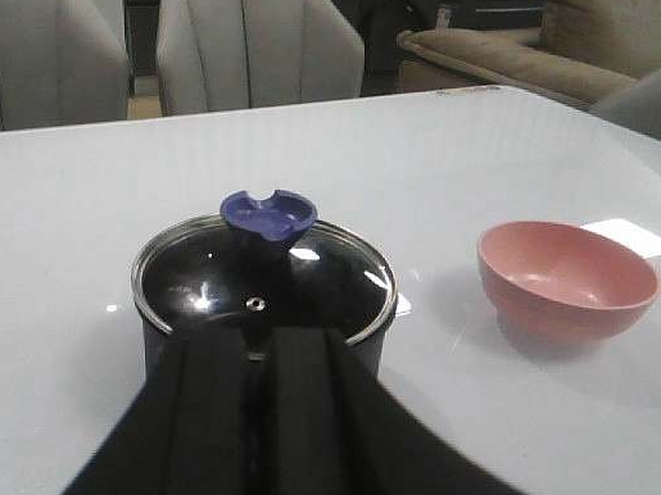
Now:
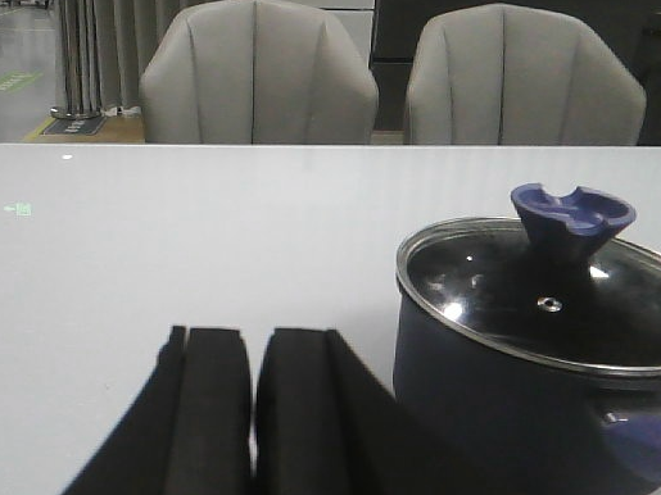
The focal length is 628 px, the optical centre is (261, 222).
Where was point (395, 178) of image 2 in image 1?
[147, 157]
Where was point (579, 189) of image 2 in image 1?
[276, 192]
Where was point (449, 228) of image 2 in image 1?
[177, 235]
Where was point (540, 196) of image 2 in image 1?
[245, 204]
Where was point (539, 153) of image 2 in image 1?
[276, 114]
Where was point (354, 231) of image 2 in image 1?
[109, 223]
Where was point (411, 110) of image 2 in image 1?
[162, 72]
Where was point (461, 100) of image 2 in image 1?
[210, 58]
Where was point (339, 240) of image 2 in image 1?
[94, 235]
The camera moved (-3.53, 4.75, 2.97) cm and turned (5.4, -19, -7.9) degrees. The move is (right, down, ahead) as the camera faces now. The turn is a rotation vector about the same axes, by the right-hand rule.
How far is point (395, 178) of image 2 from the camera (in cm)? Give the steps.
Match in image 1: (147, 157)
Lens distortion: small
Without the rotation = (147, 157) rotated by (-5.4, 19, 7.9) degrees = (363, 216)
Parallax in y = 216 - 178 = 38 px
Pixels from centre = 216 - 222 = -6 px
Depth = (focal length * move down - pixels from centre * move ahead) / parallax = (628 * 4.75 - (-6) * 2.97) / 38 = (2983 - (-17.82)) / 38 = 3000.82 / 38 = 79.0 cm
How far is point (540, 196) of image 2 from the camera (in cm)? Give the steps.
Match in image 1: (245, 204)
Lens distortion: small
Without the rotation = (245, 204) rotated by (-5.4, 19, 7.9) degrees = (458, 277)
Parallax in x = 458 - 540 = -82 px
Pixels from centre = 458 - 261 = 197 px
Depth = (focal length * move right - pixels from centre * move ahead) / parallax = (628 * (-3.53) - 197 * 2.97) / (-82) = (-2216.84 - 585.09) / (-82) = -2801.93 / (-82) = 34.2 cm
